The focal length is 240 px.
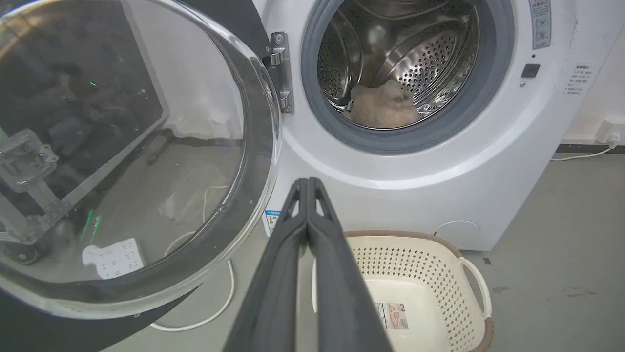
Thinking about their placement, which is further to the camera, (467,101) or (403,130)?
(403,130)

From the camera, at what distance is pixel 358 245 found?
55.6 centimetres

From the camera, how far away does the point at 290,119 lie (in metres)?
0.481

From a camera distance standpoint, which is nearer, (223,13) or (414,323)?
(223,13)

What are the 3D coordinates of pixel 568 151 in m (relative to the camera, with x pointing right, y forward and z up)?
(1.097, 0.965, 0.084)

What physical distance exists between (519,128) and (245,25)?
489 mm

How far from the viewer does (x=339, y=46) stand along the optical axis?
28.68 inches

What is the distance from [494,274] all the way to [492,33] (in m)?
0.572

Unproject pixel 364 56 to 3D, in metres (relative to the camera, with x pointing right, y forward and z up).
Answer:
(0.163, 0.740, 0.356)

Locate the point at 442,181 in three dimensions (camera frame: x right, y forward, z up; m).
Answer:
(0.275, 0.500, -0.022)

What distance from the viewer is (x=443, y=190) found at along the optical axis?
20.25 inches

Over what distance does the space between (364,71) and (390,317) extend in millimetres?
691

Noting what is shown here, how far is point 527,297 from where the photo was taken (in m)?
0.546

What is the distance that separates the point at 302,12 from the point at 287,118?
0.185 m

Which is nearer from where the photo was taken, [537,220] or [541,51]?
[541,51]

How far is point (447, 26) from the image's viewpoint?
0.602 meters

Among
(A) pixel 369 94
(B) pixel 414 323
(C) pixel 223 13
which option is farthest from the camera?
(A) pixel 369 94

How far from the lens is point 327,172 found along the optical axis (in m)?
0.530

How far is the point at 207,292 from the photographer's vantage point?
60.8 centimetres

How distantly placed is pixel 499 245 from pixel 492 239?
0.381 ft

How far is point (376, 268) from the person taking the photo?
59.4cm

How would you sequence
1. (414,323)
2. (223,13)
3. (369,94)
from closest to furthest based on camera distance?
(223,13) < (414,323) < (369,94)

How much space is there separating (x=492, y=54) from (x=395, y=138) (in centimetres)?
21.1
